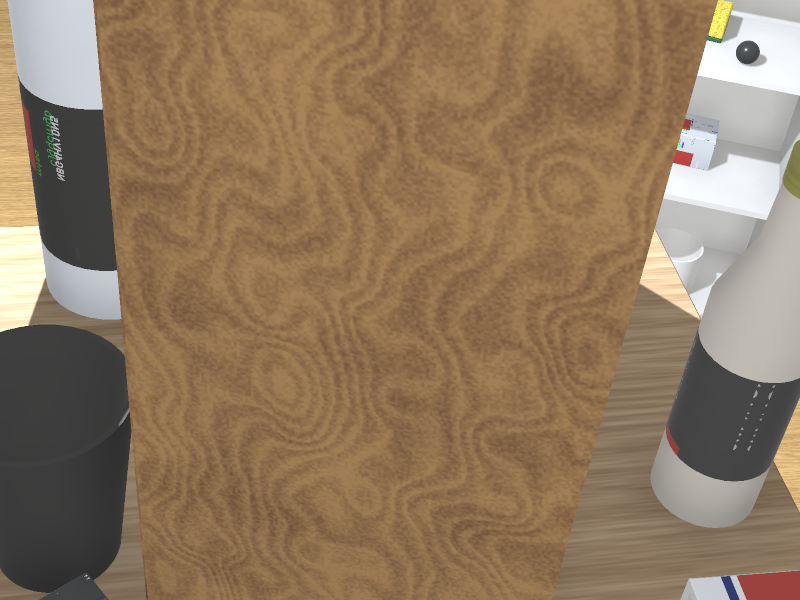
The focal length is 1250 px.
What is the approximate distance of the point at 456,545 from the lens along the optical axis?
501mm

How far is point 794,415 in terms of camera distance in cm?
184.9

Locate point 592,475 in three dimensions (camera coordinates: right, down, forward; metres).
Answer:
(0.110, 0.101, 0.718)

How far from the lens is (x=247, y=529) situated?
20.99 inches

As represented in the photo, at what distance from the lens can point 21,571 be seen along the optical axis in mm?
617

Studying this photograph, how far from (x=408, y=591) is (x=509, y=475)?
93 mm

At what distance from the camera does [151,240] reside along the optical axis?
1.447 ft

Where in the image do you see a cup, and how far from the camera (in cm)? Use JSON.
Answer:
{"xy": [49, 421], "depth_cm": 64.3}

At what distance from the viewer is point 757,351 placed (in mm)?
608

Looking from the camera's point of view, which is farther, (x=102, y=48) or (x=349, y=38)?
(x=102, y=48)

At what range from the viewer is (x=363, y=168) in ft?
1.30

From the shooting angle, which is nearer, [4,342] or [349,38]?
[349,38]

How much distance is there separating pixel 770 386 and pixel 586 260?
266 mm

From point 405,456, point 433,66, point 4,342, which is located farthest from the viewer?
point 4,342

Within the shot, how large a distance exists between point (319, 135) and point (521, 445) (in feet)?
0.46

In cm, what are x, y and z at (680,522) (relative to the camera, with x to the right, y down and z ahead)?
(15.6, 12.4, 69.7)

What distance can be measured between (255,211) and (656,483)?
37.2cm

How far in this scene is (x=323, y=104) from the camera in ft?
1.26
